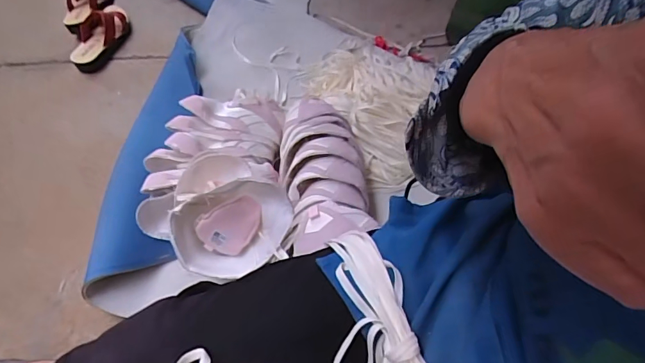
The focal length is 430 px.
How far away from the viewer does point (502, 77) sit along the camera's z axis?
177 millimetres

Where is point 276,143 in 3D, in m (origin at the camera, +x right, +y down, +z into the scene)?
(-0.093, -0.076, 0.859)

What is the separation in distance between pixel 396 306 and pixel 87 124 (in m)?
0.911

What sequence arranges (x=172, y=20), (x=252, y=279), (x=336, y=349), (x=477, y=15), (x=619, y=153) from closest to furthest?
(x=619, y=153), (x=336, y=349), (x=252, y=279), (x=477, y=15), (x=172, y=20)

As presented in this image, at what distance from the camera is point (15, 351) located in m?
0.738

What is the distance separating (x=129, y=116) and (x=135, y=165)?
0.290 meters

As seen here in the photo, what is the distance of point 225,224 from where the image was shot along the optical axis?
0.691 m

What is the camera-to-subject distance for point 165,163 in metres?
0.787

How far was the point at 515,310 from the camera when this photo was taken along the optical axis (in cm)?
32.7

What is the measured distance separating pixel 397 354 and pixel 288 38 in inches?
39.60

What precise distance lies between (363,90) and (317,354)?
737mm

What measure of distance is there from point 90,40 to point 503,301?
1.192 meters

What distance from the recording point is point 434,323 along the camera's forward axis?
1.256ft

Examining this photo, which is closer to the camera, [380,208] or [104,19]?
[380,208]

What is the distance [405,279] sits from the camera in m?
0.408

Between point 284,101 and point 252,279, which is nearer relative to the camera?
point 252,279

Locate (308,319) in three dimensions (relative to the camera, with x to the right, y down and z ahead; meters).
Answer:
(-0.014, 0.129, 0.404)

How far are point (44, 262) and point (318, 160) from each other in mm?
555

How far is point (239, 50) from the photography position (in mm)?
1127

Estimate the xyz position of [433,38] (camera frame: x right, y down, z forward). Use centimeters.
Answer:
(31.6, -40.9, 123.0)

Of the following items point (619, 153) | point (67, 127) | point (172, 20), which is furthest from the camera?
point (172, 20)

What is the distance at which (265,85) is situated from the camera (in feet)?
3.632

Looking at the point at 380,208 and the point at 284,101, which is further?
the point at 284,101
